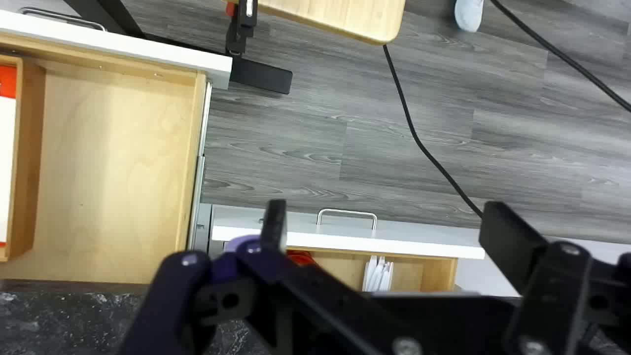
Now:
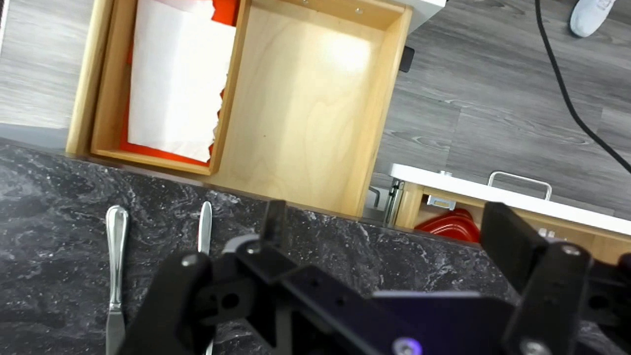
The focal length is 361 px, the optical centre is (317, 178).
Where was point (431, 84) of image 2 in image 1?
[315, 102]
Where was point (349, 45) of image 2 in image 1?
[162, 104]
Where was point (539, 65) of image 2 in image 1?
[413, 76]
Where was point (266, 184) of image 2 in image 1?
[90, 253]
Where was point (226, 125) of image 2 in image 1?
[29, 201]
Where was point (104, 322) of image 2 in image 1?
out of view
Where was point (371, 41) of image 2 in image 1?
[184, 98]
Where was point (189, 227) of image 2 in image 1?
out of view
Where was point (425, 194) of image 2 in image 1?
hidden
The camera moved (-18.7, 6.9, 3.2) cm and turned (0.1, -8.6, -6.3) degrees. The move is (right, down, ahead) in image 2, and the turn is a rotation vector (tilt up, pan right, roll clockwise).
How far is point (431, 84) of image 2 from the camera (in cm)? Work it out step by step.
Match in image 1: (315, 102)
Lens distortion: small
Corrected for the turn = (315, 102) rotated by (-0.1, 8.6, 6.3) degrees = (378, 105)
Disparity in x = 378 - 431 = -53 px
Pixels from centre = 378 - 317 = 61 px
Depth = (focal length · move right - pixels from centre · move ahead) / disparity = (361 · (-18.7) - 61 · 3.2) / (-53) = (-6750.7 - 195.2) / (-53) = -6945.9 / (-53) = 131.1 cm
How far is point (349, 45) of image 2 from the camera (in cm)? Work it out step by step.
Match in image 1: (162, 104)
Lens distortion: small
Corrected for the turn = (162, 104) rotated by (-0.1, 8.6, 6.3) degrees = (231, 95)
Disparity in x = 231 - 349 = -118 px
Pixels from centre = 231 - 317 = -86 px
Depth = (focal length · move right - pixels from centre · move ahead) / disparity = (361 · (-18.7) - (-86) · 3.2) / (-118) = (-6750.7 - (-275.2)) / (-118) = -6475.5 / (-118) = 54.9 cm
